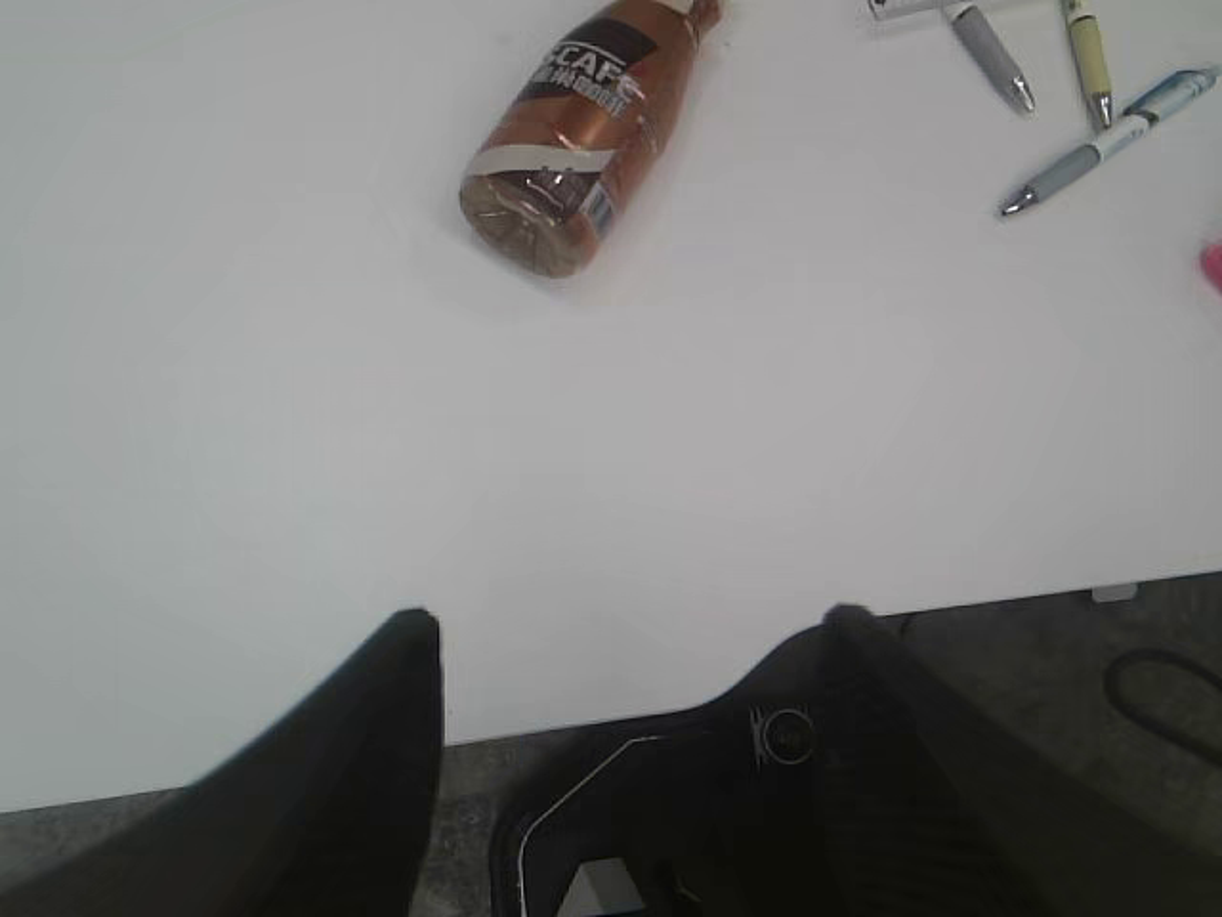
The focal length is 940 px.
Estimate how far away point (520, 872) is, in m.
0.909
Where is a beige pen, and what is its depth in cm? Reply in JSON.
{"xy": [1096, 71], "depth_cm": 44.3}
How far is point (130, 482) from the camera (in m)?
0.348
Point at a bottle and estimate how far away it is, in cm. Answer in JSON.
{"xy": [569, 151], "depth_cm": 33.9}
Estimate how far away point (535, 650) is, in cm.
35.6
